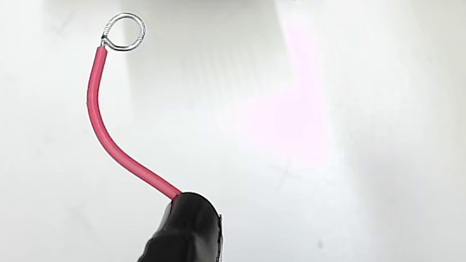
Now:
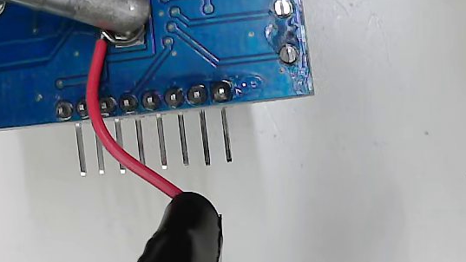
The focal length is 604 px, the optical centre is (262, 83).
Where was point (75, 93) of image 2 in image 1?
out of view
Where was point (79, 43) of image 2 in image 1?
out of view
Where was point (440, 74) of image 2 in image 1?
[396, 5]
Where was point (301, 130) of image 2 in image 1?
[313, 38]
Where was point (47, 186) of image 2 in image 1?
[145, 85]
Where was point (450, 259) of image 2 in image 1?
[429, 111]
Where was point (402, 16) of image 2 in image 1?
out of view
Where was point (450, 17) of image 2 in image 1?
out of view
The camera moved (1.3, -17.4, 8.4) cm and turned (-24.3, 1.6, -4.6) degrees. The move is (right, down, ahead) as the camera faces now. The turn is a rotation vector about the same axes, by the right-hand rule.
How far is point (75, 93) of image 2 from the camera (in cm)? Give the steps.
Match in image 1: out of view, so can't triangulate
Estimated depth ≈ 13.1 cm
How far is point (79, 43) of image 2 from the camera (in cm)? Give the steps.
Match in image 1: out of view, so can't triangulate
Estimated depth ≈ 13.2 cm
